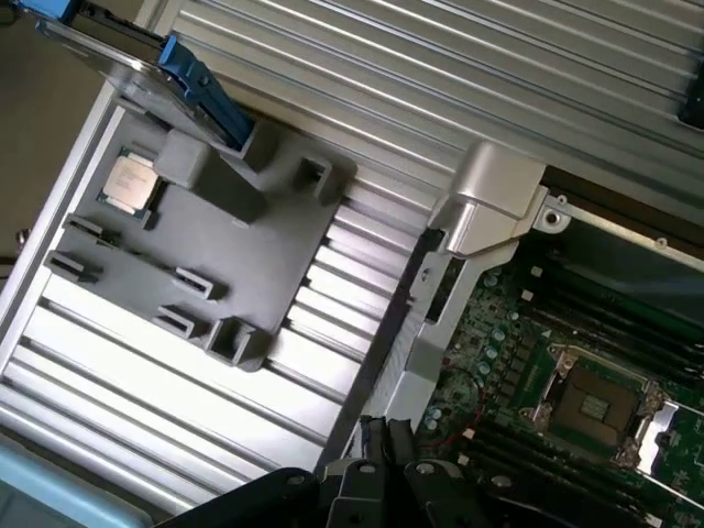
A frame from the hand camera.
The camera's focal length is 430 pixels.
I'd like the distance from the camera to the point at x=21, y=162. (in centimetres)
~133.8cm
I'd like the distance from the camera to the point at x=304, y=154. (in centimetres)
~34.6cm
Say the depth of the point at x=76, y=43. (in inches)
~9.9in
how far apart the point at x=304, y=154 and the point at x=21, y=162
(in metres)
~1.425m
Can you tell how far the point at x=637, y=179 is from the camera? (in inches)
~14.6in
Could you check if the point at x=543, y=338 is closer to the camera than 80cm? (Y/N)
Y
